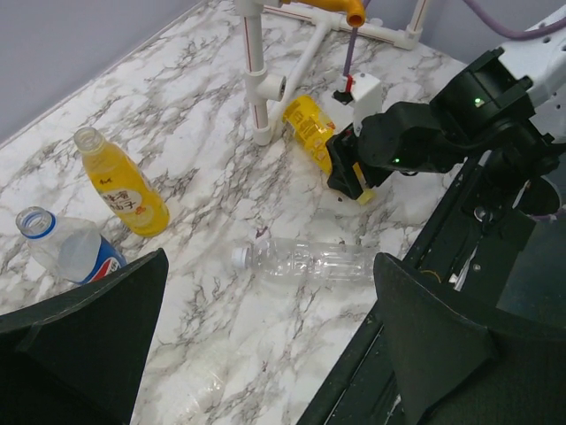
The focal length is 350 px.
**Question:** What depth does the camera see pixel (x=104, y=369) at?
(1) 35.2cm
(2) 10.0cm
(3) 18.8cm
(4) 5.3cm
**Answer:** 2

**Question:** From where the camera is, is pixel (x=134, y=98) the more distant one compared to pixel (x=75, y=203)?
(1) Yes
(2) No
**Answer:** 1

**Question:** Can you tell how far pixel (x=63, y=18) is from the camera?
(1) 62.7cm
(2) 129.8cm
(3) 43.6cm
(4) 90.2cm
**Answer:** 1

**Question:** Looking at this photo, what's the depth of pixel (x=550, y=146)?
(1) 22.3cm
(2) 47.8cm
**Answer:** 2

**Question:** camera distance: pixel (x=252, y=212) less than pixel (x=127, y=42)?
(1) Yes
(2) No
**Answer:** 1

**Question:** How far does pixel (x=63, y=18) sit from pixel (x=75, y=203)?
(1) 3.8cm
(2) 7.9cm
(3) 16.5cm
(4) 34.4cm
**Answer:** 4

